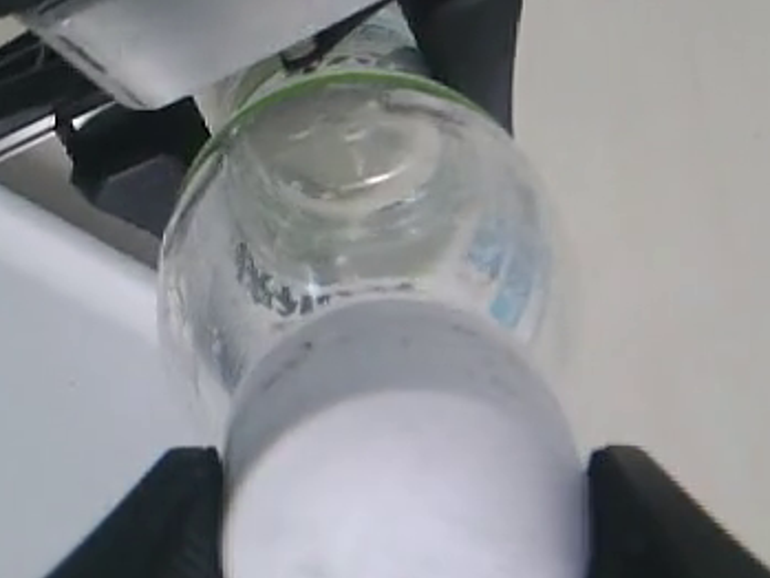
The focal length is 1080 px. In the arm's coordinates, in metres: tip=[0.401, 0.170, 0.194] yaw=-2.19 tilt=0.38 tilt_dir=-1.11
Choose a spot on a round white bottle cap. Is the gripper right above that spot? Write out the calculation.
Round white bottle cap: at (398, 537)
Going straight down, the gripper lands at: (254, 319)
Gap right in the image ≈ -0.006 m (as if seen from straight overhead; perspective puts the point's pixel right of the landing spot)
Gap up in the image ≈ 0.008 m (as if seen from straight overhead; perspective puts the point's pixel below the landing spot)
Image right, in the arm's axes = (cos(yaw), sin(yaw)) = (cos(-2.19), sin(-2.19)) = (-0.580, -0.814)
Image up, in the arm's axes = (-sin(yaw), cos(yaw)) = (0.814, -0.580)
Move = gap right × image right + gap up × image up = -0.006 × (-0.580, -0.814) + 0.008 × (0.814, -0.580) = (0.010, 0.000) m
New position = tip + move = (0.401, 0.170) + (0.010, 0.000) = (0.411, 0.170) m
Distance to move = √(0.010² + 0.000²) = 0.010 m
Lined up (within 0.02 m)? 0.010 < 0.02, so yes
